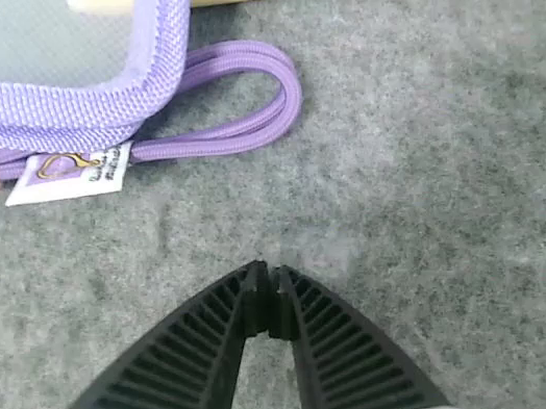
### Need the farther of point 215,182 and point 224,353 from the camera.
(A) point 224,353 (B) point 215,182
(B) point 215,182

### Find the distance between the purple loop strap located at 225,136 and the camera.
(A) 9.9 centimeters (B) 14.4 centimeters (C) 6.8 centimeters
(B) 14.4 centimeters

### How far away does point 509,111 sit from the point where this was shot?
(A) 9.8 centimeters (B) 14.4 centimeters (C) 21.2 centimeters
(B) 14.4 centimeters

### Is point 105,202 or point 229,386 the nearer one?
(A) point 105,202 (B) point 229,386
(B) point 229,386

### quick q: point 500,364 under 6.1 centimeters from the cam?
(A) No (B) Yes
(A) No

